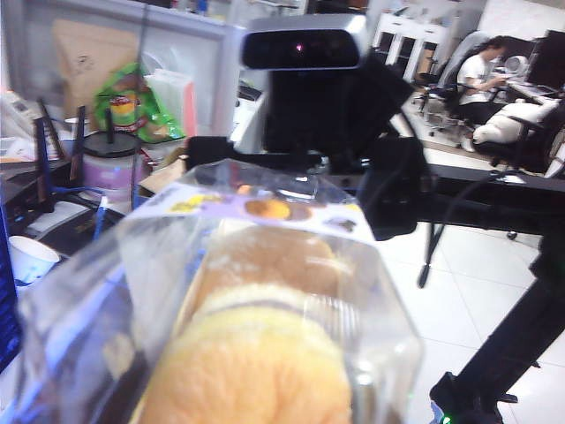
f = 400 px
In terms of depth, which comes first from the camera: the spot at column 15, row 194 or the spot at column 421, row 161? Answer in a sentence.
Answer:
Of the spot at column 15, row 194 and the spot at column 421, row 161, the camera is closer to the spot at column 421, row 161.
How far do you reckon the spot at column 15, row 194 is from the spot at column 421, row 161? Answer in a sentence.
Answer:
The 3D distance between the spot at column 15, row 194 and the spot at column 421, row 161 comes to 69.7 cm.
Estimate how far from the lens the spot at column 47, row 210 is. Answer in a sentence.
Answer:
Measured from the camera, the spot at column 47, row 210 is 75.3 cm away.
